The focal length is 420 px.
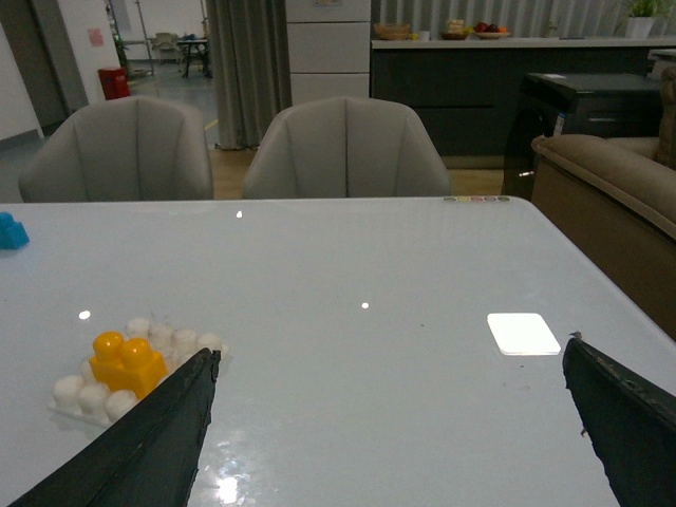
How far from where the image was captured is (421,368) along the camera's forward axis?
46.5 cm

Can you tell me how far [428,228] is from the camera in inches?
30.46

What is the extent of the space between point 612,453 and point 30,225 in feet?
3.159

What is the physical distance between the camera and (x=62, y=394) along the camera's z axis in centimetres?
39.6

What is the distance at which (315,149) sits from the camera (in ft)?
3.305

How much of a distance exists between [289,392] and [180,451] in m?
0.368

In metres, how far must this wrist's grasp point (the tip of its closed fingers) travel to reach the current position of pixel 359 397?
0.349

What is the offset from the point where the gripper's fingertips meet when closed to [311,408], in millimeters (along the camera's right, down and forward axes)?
(-36, 126, 316)

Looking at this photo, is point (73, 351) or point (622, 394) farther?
point (73, 351)

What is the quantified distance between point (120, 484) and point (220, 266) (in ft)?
2.021

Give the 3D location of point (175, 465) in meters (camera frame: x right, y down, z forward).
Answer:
(-0.031, 0.040, 0.080)

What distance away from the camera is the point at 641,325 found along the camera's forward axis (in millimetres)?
527

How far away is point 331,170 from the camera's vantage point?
1019 mm

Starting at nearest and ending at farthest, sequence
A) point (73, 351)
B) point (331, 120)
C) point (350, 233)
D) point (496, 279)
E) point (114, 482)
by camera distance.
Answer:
point (114, 482), point (73, 351), point (496, 279), point (350, 233), point (331, 120)

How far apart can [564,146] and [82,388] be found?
166.2 centimetres

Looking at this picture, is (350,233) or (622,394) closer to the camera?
(622,394)

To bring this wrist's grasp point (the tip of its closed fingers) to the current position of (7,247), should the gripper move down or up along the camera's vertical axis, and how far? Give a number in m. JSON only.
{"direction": "up", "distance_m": 0.041}

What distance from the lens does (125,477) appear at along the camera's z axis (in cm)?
6.5

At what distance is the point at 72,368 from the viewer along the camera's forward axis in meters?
0.465

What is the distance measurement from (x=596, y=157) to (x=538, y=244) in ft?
2.913

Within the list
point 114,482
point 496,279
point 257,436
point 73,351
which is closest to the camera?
point 114,482

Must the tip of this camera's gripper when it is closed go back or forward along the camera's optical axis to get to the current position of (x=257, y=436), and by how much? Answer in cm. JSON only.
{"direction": "forward", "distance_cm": 28.7}

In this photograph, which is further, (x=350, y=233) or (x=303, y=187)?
(x=303, y=187)

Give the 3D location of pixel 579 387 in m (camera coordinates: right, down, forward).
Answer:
(0.054, 0.029, 0.094)

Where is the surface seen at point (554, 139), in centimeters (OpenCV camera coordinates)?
(83.5, -46.2, 162.4)

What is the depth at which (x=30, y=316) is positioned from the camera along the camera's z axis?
0.551 m

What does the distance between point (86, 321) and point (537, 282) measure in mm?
624
